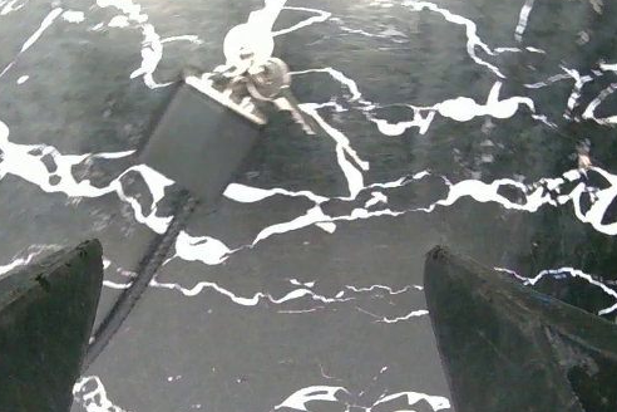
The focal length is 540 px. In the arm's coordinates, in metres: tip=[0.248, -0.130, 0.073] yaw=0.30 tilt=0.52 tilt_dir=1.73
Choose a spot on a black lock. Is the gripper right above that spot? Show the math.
Black lock: at (207, 126)
Spot straight below the gripper: (250, 181)
Error right in the image ~ -0.015 m
Error up in the image ~ 0.021 m
Image right, in the arm's axes = (cos(yaw), sin(yaw)) = (cos(0.30), sin(0.30)) = (0.955, 0.296)
Image up, in the arm's axes = (-sin(yaw), cos(yaw)) = (-0.296, 0.955)
Move = error right * image right + error up * image up = -0.015 * (0.955, 0.296) + 0.021 * (-0.296, 0.955) = (-0.021, 0.016) m
New position = tip + move = (0.248, -0.130) + (-0.021, 0.016) = (0.227, -0.114) m
Distance to move = sqrt((-0.021)**2 + 0.016**2) = 0.026 m
Lined up (within 0.02 m)? 0.026 >= 0.02, so no
